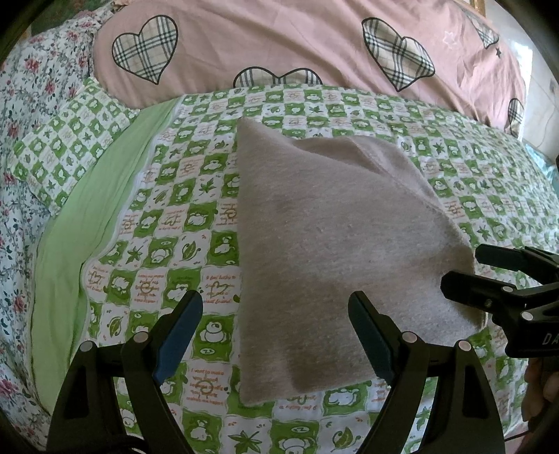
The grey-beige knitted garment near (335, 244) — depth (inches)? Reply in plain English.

Along the camera's viewing axis, the grey-beige knitted garment near (335, 244) is 5.9in out.

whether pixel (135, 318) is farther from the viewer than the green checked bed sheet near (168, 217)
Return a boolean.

false

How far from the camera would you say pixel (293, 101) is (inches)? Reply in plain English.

The distance from the camera to pixel (293, 101) is 14.8in.

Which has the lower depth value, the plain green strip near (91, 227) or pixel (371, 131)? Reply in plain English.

Of pixel (371, 131) and the plain green strip near (91, 227), the one nearer the lens is the plain green strip near (91, 227).

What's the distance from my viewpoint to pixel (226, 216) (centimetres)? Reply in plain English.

Pixel (226, 216) is at a depth of 25.5cm.

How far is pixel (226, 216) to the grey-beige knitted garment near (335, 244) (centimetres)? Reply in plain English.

Going straight from pixel (226, 216) to the grey-beige knitted garment near (335, 244) covers 14.8cm.

